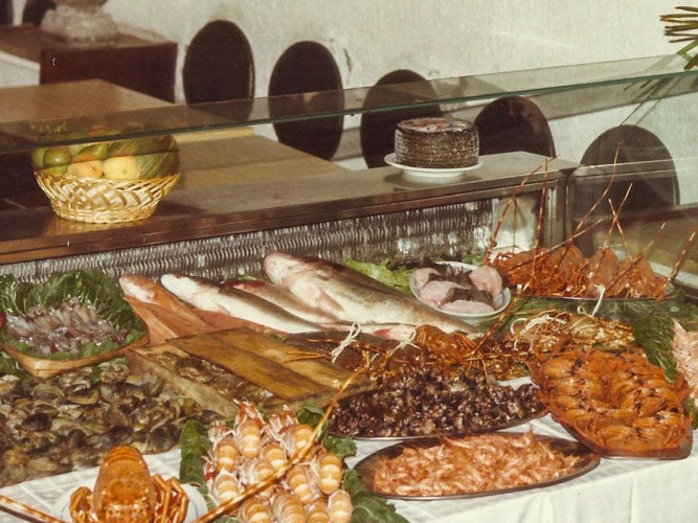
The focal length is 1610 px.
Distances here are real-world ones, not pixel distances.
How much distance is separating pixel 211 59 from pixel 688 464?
3.91 meters

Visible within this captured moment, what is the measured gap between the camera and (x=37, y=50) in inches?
251

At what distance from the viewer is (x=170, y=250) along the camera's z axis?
291 cm

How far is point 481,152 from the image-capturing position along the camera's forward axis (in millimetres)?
3182

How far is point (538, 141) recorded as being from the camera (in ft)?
10.6

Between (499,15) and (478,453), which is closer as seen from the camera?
(478,453)

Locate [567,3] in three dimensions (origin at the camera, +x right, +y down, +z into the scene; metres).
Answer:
(0.65, -0.77, 4.75)

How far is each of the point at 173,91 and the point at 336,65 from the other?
3.36ft

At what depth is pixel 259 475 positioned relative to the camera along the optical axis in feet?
7.75

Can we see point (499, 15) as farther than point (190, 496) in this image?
Yes

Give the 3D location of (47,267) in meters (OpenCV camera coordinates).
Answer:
(-0.51, 0.01, 2.79)

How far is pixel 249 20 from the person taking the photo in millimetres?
6162

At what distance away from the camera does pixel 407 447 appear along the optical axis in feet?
8.53

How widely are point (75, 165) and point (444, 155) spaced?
0.77 meters

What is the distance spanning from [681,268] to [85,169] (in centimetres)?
131

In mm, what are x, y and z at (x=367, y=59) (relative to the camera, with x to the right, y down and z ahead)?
(66, -705, 5608)

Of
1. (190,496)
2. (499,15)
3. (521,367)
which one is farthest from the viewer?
(499,15)

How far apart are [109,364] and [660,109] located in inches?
49.8

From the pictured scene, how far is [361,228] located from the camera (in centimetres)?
308

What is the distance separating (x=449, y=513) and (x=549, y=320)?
0.70 meters

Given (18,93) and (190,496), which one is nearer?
(190,496)

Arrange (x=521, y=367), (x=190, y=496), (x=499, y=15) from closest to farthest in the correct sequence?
(x=190, y=496)
(x=521, y=367)
(x=499, y=15)

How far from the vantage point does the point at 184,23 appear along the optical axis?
6.49 m
